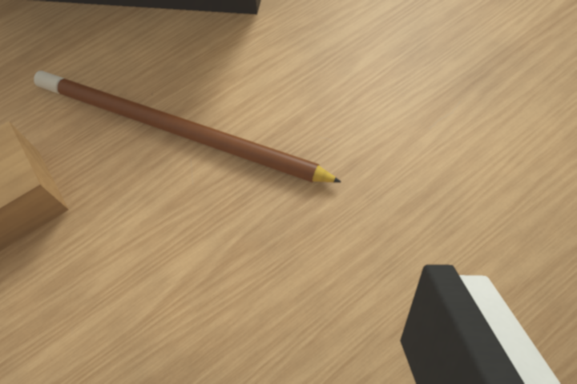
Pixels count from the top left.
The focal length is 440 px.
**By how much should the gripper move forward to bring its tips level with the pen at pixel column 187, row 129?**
That'd be 99 mm.

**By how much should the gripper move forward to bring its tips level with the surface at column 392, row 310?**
That'd be 37 mm.

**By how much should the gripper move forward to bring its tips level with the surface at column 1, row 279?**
That'd be 56 mm.

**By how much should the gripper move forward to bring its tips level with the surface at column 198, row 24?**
That'd be 160 mm.

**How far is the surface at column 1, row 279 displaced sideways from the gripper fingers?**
About 82 mm to the left.

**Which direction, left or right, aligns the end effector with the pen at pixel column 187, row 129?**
Left.

